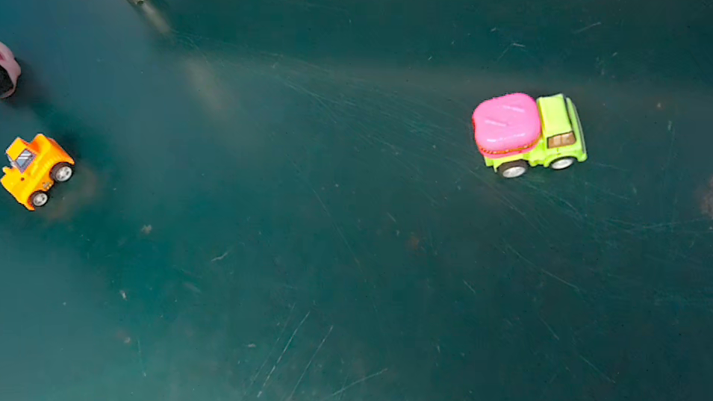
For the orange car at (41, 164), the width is 1.7 inches.
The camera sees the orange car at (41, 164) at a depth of 13.2 inches.
